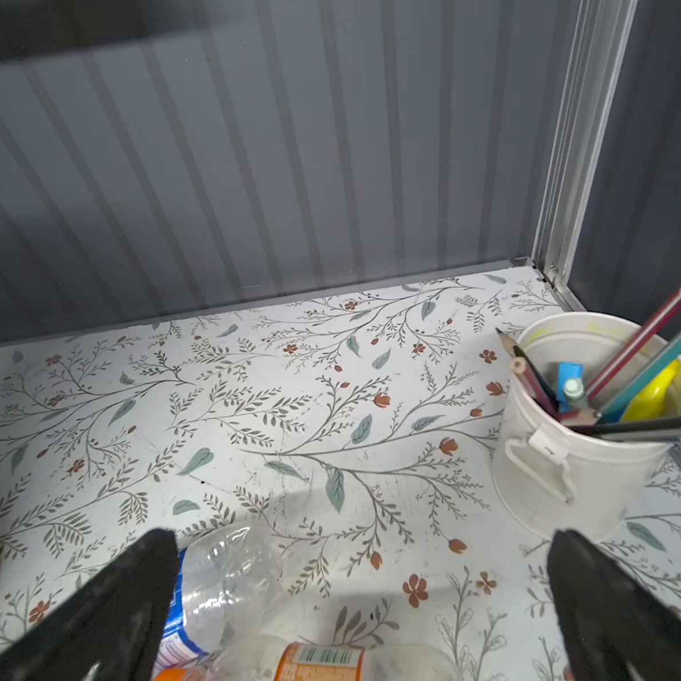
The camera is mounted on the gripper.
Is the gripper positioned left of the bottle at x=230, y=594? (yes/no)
no

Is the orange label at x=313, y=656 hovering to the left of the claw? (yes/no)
yes

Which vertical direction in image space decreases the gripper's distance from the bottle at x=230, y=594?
down

